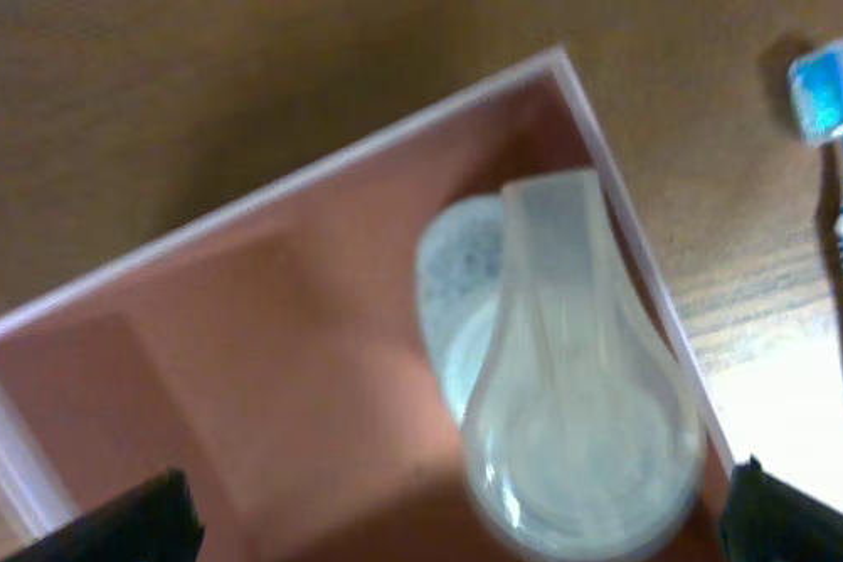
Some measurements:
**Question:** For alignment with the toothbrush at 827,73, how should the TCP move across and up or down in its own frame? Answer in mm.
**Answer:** Right 150 millimeters, then up 60 millimeters.

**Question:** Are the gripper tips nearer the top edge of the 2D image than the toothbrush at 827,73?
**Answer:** No.

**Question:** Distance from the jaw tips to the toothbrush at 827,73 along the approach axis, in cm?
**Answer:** Approximately 17.2 centimeters.

